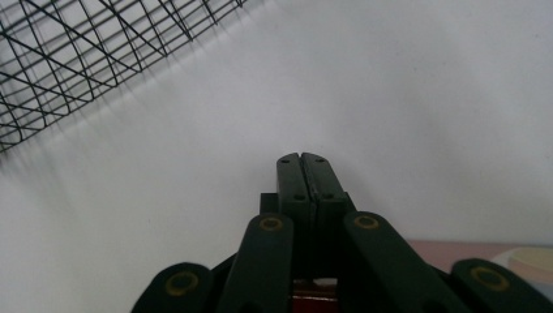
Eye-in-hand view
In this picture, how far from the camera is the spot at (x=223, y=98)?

0.130 metres

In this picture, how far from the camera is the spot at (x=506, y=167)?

0.117 metres

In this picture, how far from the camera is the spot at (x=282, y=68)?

0.128 metres

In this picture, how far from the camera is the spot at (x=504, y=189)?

0.118 metres

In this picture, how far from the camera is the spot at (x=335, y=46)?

0.126 metres

